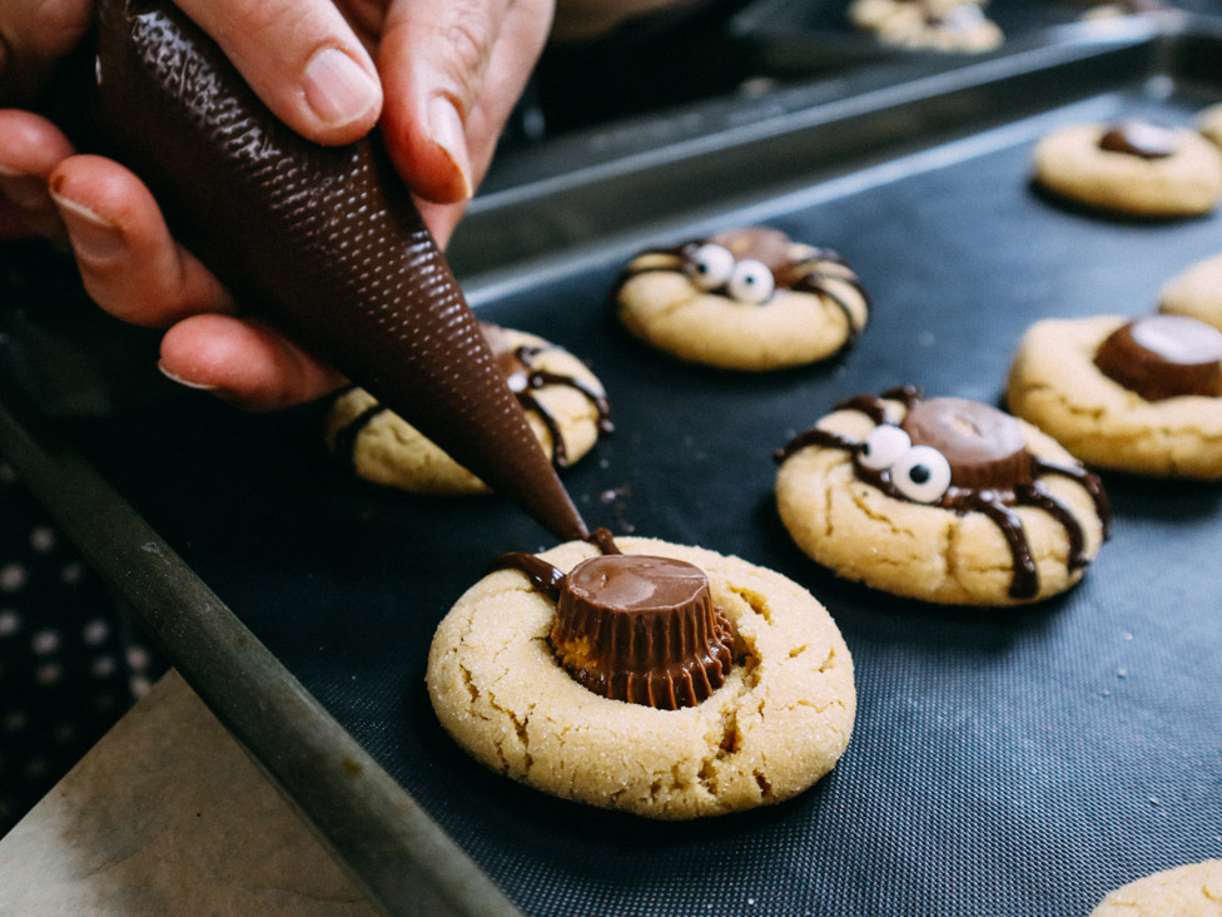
For the chocolate candy cup seen at <641, 630> versus point <1206, 565>, closer to the camera is the chocolate candy cup seen at <641, 630>.
The camera is separated from the spider cookie seen at <642, 677> by twenty centimetres.
The spider cookie seen at <642, 677> and the chocolate spider leg seen at <1016, 544> sit about eight centimetres from each other.
A string stretched from the chocolate candy cup seen at <641, 630> to point <152, 728> would measure eight centimetres.
